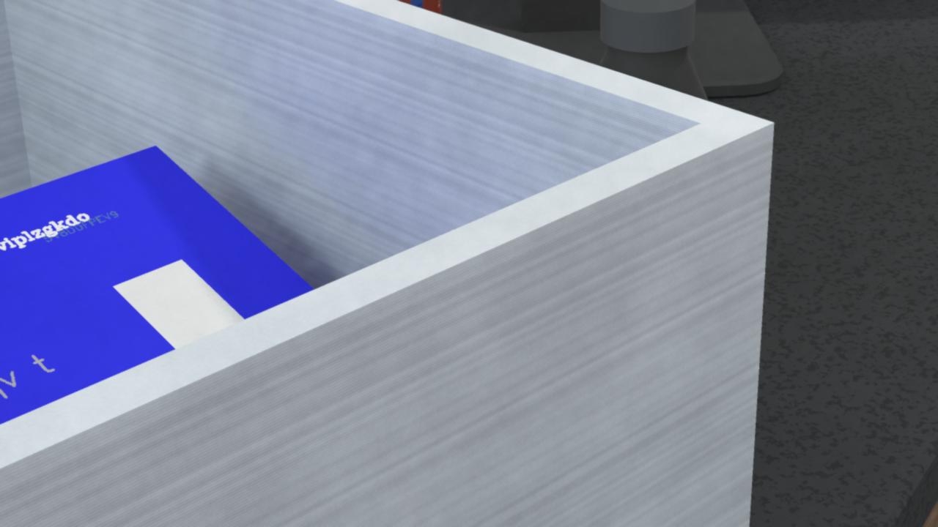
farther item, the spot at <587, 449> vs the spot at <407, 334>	the spot at <587, 449>
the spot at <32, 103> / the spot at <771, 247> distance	32.8 centimeters
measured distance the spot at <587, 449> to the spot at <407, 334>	8.2 centimeters
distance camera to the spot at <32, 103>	73.1 centimeters
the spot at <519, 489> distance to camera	42.6 centimeters
